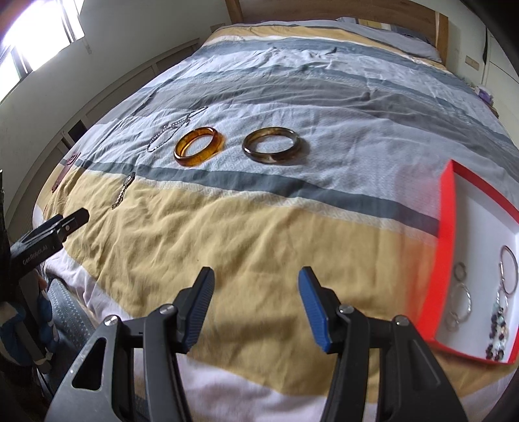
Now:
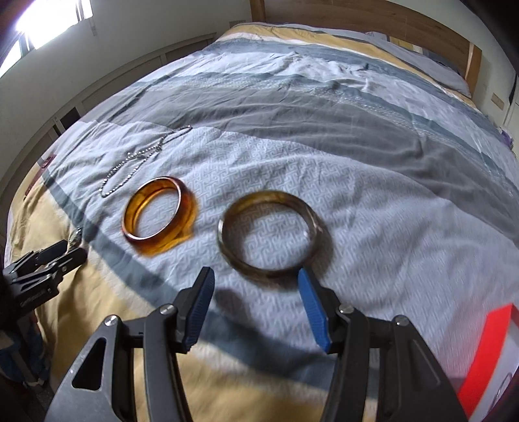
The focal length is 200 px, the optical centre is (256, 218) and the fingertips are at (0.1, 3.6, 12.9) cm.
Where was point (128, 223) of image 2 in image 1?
[178, 154]
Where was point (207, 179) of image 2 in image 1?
[227, 125]
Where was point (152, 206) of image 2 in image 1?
[193, 144]
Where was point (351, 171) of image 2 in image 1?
[311, 109]
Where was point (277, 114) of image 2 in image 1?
[264, 90]
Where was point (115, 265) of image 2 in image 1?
[171, 178]
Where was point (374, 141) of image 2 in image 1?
[329, 95]
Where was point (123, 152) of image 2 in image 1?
[159, 127]
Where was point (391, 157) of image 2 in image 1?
[340, 101]
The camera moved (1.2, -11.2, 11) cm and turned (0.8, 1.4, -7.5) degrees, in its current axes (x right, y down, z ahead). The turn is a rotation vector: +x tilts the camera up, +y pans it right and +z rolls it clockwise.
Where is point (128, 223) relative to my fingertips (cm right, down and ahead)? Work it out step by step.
Match in image 1: (178, 154)
Lens distortion: too large to triangulate
Estimated depth ≈ 16.4 cm
Right of the camera ≈ -12.3 cm
Down from the camera ≈ 0.4 cm
From the fingertips = (right, down, depth) - fingertips = (-12.3, 0.4, 16.4) - (0.1, 3.6, 12.9) = (-12.4, -3.2, 3.5) cm
Would closing now pinch that exact spot? no
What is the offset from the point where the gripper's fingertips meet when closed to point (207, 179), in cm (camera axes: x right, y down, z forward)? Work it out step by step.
Match in image 1: (227, 125)
Lens distortion: too large to triangulate
Estimated depth ≈ 18.5 cm
Right of the camera ≈ -4.8 cm
Down from the camera ≈ -3.8 cm
From the fingertips = (right, down, depth) - fingertips = (-4.8, -3.8, 18.5) - (0.1, 3.6, 12.9) = (-4.9, -7.4, 5.6) cm
Would closing now pinch that exact spot? no
